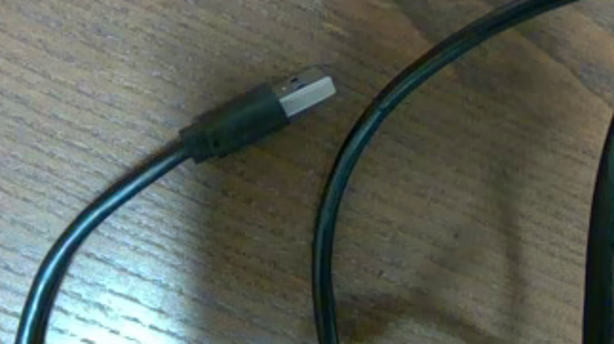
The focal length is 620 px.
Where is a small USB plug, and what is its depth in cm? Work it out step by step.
Position in the image: (263, 109)
Edge pixels: (187, 150), (329, 76)
Apparent size = √((329 - 187)² + (150 - 76)²) = 160 px
Physical size ≈ 3.7 cm
Depth = focal length × physical size / apparent size = 620 × 3.7 / 160 = 14.3 cm
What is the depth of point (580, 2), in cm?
15.8
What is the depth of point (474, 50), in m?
0.154
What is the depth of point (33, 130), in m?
0.137
